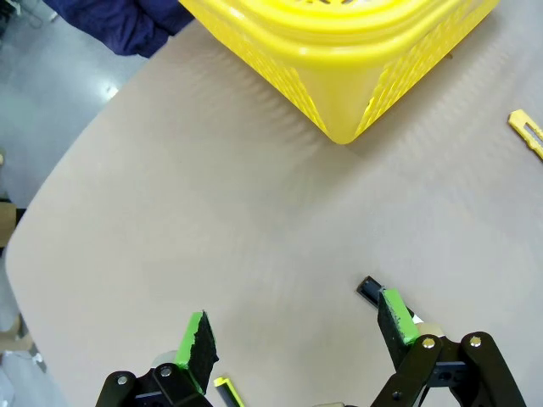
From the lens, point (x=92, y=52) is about 62.5 in away.
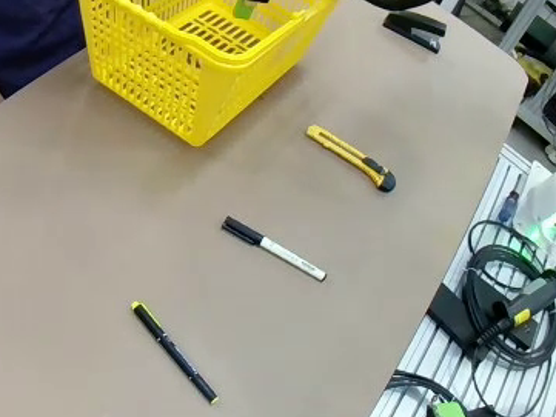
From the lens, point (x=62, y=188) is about 24.5 in away.
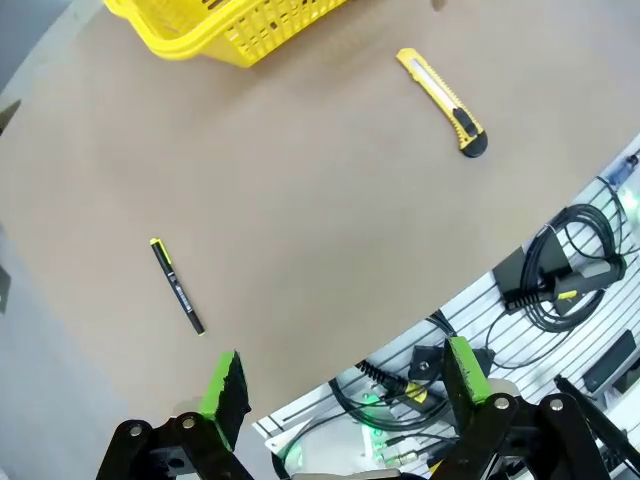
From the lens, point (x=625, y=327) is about 21.9 in away.
